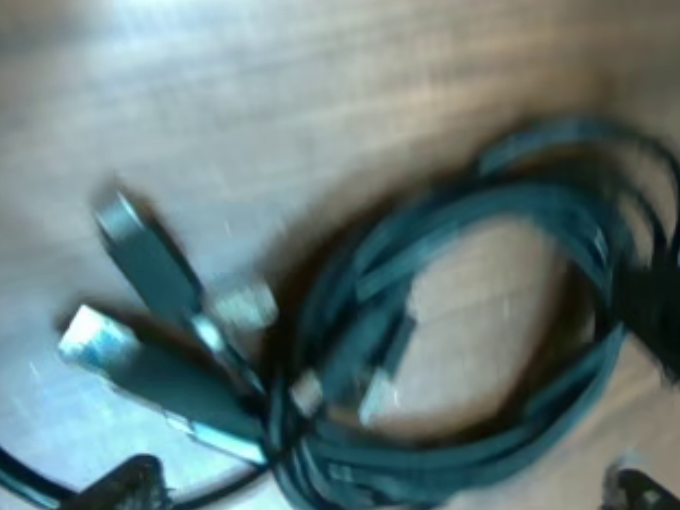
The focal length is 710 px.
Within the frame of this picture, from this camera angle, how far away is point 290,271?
0.586 feet

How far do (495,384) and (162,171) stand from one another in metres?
0.123

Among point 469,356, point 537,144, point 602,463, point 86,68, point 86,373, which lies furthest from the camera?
point 602,463

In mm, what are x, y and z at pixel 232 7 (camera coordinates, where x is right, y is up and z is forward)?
(-22, 52, 150)

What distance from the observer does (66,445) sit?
6.88 inches

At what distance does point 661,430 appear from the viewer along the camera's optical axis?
0.866ft

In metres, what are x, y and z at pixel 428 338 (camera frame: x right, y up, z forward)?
(0.026, -0.024, 0.204)

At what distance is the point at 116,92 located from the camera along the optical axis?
0.148 metres

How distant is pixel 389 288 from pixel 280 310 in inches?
1.15

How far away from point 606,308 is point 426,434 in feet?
0.235

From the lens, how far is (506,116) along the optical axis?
0.185 metres

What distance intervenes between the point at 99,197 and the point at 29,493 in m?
0.076

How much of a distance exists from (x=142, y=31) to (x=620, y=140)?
0.135 meters

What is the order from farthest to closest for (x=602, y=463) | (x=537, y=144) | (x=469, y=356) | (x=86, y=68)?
1. (x=602, y=463)
2. (x=469, y=356)
3. (x=537, y=144)
4. (x=86, y=68)

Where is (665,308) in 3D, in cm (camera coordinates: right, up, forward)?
(8.5, -1.4, 17.8)

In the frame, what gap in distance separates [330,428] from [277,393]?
2.1cm

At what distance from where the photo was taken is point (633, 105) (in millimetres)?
199

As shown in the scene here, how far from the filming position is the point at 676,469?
277mm

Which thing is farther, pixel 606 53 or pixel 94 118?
pixel 606 53

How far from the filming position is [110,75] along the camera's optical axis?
14.7 centimetres

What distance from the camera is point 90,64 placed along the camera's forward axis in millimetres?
144

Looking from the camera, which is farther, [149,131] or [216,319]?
[216,319]
